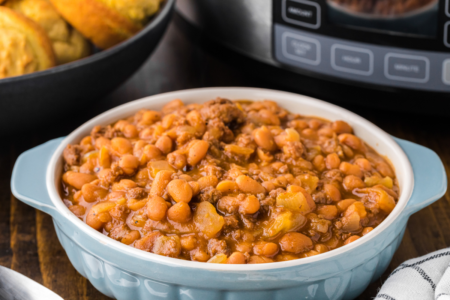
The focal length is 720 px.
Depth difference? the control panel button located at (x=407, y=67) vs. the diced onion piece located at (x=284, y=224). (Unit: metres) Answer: about 0.08 m
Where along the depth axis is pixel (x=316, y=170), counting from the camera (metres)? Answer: about 0.33 m
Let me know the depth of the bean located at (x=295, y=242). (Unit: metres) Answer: about 0.29 m
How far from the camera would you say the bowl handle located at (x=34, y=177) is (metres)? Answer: about 0.33 m
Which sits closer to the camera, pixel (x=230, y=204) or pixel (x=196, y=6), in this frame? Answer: pixel (x=230, y=204)
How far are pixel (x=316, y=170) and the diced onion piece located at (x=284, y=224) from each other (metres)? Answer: about 0.05 m
